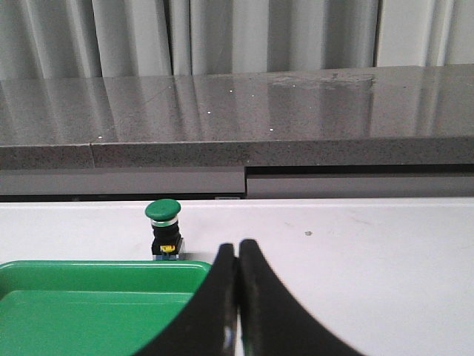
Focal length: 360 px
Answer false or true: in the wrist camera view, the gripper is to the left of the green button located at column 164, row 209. False
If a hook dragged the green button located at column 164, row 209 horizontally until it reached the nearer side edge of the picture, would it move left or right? Left
